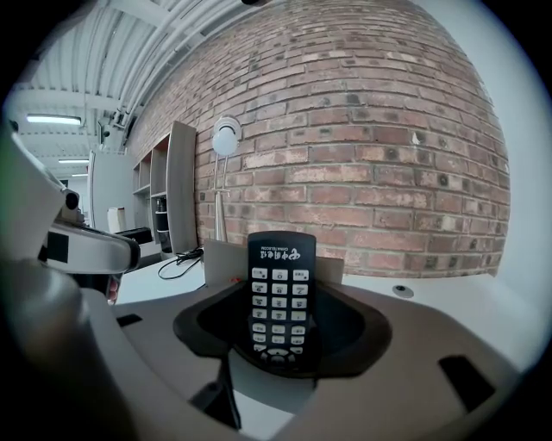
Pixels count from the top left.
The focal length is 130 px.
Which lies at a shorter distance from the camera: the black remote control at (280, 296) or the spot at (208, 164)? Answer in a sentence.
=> Of the black remote control at (280, 296) and the spot at (208, 164), the one in front from the camera's view is the black remote control at (280, 296).
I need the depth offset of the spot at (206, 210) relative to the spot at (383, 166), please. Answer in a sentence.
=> The spot at (206, 210) sits deeper in the scene than the spot at (383, 166), by 28 cm.
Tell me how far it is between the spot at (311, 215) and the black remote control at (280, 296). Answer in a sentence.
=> As the crow flies, the spot at (311, 215) to the black remote control at (280, 296) is 31 cm.
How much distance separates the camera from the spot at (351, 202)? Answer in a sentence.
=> The distance between the lens and the spot at (351, 202) is 33 cm.
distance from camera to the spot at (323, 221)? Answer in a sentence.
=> The camera depth at the spot at (323, 221) is 37 cm.
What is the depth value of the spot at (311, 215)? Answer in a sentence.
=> The spot at (311, 215) sits 38 cm from the camera.
